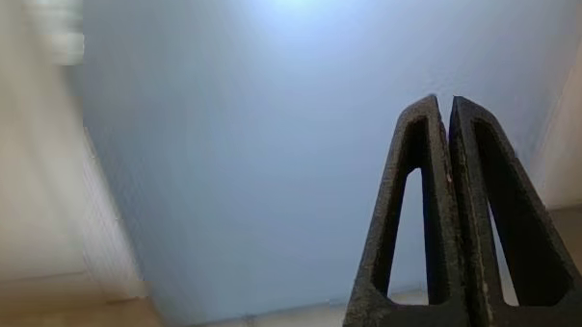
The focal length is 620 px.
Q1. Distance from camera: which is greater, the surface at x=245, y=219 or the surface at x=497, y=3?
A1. the surface at x=245, y=219

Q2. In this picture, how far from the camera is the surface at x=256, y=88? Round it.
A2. 76 cm

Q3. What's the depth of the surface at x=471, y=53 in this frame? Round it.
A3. 76 cm

